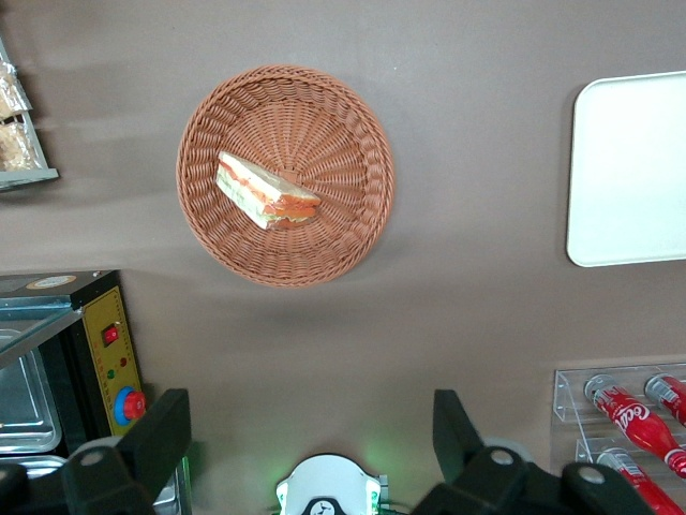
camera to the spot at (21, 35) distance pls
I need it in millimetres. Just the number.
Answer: 565
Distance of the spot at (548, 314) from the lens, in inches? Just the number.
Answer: 25.7
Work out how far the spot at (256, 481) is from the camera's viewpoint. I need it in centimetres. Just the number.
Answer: 75.5
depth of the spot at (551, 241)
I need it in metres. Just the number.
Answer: 0.623
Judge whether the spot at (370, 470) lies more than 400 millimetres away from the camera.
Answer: Yes
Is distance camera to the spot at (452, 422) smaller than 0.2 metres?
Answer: Yes
